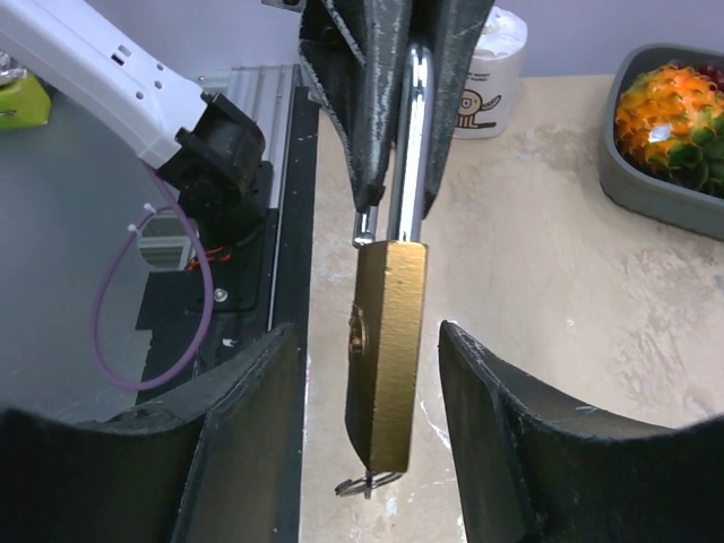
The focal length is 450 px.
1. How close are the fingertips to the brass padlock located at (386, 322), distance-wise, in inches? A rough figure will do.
2
